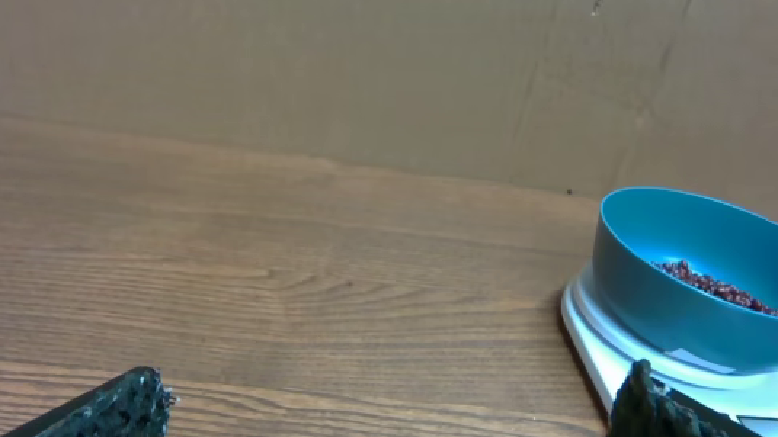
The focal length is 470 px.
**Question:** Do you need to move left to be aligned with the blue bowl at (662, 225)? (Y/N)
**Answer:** N

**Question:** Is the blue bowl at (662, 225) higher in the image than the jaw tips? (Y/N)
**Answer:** Y.

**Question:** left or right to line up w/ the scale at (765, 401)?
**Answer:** Right, no doubt.

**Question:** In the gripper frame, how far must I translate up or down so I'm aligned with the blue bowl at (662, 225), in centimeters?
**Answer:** Move the gripper 10.4cm down.

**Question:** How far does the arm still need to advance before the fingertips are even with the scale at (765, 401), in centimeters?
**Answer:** About 15.9cm along the axis.

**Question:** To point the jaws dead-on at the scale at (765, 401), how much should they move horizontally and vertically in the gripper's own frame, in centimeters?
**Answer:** It's 24.6cm right and 16.9cm down.

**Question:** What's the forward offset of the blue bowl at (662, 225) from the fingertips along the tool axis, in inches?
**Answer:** Around 11.6in to go.

